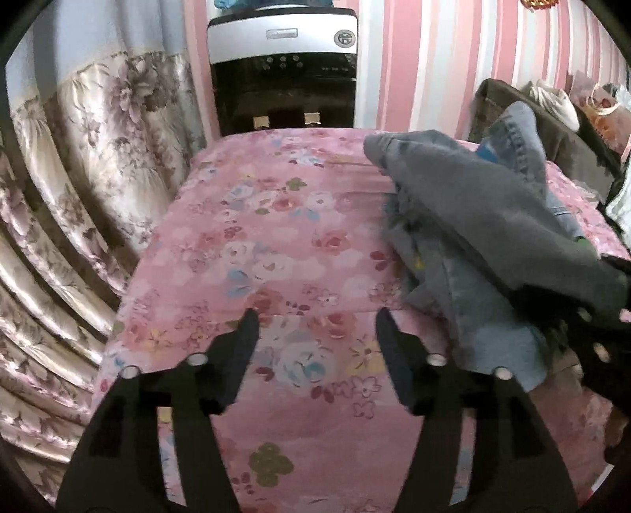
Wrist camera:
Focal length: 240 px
line length the point at (375, 263) to the point at (247, 191) (cm):
18.7
Euclidean distance the point at (283, 337) to the point at (339, 230) (cm):
12.4
d(the point at (415, 373), the point at (444, 322)) (cm):
12.4
estimated depth of the point at (247, 191) (cm):
29.9
camera depth of the point at (410, 394) (cm):
6.5
